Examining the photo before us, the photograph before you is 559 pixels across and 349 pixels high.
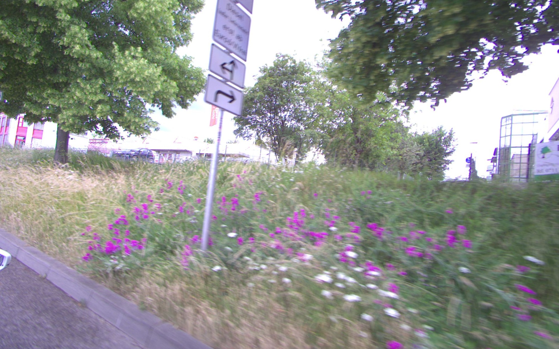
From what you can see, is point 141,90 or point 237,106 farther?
point 141,90

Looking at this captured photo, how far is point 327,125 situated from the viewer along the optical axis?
1467 cm

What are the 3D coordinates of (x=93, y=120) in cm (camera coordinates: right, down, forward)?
(-576, -183, 882)

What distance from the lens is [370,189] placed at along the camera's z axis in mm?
6112

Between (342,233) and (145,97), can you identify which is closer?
(342,233)

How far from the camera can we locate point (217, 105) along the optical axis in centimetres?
333

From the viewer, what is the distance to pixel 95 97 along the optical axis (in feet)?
26.4

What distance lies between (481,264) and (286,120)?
39.6ft

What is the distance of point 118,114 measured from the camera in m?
9.20

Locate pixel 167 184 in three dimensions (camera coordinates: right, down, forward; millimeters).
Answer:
(-2704, 58, 6864)

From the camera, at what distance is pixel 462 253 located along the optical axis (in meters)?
3.34

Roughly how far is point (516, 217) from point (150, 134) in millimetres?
8962

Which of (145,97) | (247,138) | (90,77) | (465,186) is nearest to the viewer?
(465,186)

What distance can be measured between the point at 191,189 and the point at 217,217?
1144mm

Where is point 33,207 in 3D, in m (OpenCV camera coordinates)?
(-4.14, 0.40, 4.81)

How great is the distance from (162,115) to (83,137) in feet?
20.8

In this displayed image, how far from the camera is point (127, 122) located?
8632mm

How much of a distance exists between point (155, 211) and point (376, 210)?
12.0ft

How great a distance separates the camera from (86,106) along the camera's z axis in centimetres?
833

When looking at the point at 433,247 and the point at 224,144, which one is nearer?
the point at 433,247

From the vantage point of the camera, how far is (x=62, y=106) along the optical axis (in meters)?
8.15

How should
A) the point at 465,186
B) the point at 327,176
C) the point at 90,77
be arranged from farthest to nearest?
the point at 90,77
the point at 327,176
the point at 465,186

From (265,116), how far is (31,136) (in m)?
50.7
